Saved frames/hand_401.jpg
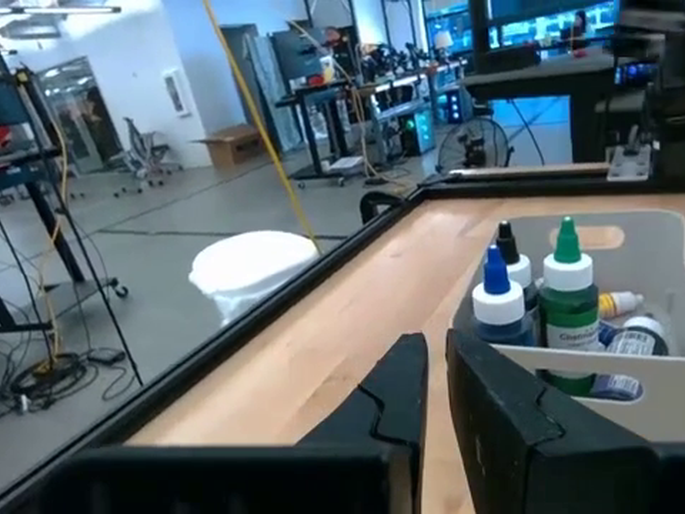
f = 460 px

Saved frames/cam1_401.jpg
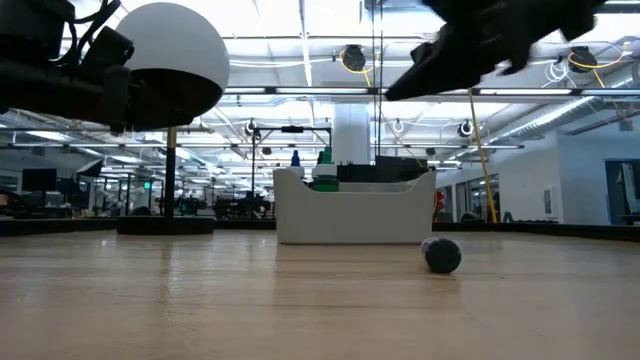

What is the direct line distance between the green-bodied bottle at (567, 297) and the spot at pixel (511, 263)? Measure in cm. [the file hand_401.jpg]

About 4 centimeters.

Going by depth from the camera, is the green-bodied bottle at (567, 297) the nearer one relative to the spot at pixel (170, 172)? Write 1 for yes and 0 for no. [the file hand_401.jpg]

1

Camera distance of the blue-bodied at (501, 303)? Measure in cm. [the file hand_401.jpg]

About 24 centimeters.

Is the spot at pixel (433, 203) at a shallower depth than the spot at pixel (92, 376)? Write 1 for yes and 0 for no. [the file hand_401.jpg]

1

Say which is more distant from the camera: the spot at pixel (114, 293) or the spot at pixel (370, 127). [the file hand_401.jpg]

The spot at pixel (370, 127).

